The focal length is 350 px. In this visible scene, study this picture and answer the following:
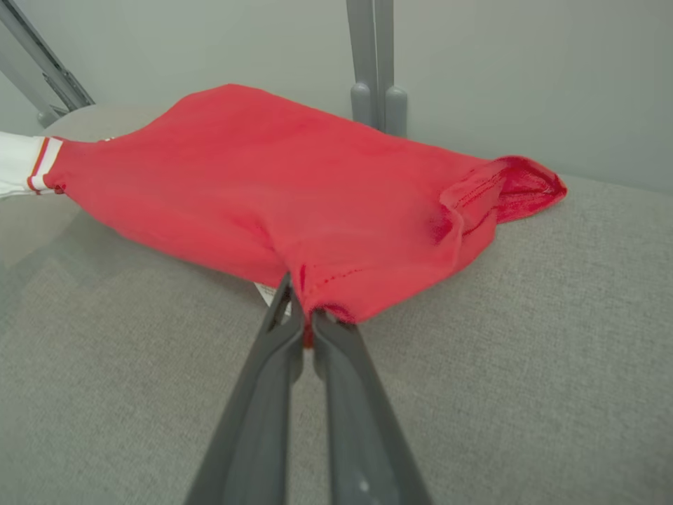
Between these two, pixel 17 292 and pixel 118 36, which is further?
pixel 118 36

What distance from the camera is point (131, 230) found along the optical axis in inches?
8.94

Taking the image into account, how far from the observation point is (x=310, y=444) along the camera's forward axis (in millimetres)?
221

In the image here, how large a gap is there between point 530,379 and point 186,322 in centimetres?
25.0

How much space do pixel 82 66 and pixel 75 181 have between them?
1037 millimetres

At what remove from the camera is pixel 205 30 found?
68.1cm

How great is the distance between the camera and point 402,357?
24.3cm

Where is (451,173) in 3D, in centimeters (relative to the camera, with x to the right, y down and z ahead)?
(9.6, -6.6, 30.4)

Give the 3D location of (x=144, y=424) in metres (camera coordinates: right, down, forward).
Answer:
(-0.142, 0.128, 0.239)

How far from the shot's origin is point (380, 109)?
26.74 inches

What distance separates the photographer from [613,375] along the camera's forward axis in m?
0.23

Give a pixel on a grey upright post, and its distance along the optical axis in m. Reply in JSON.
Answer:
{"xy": [369, 62], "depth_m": 0.611}

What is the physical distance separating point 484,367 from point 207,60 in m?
0.82

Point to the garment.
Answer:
(282, 190)

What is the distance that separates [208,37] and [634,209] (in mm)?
767

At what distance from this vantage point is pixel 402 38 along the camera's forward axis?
0.55m

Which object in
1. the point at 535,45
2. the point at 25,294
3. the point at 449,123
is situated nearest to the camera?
the point at 25,294

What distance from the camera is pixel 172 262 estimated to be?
31.1 cm

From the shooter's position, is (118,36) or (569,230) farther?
(118,36)
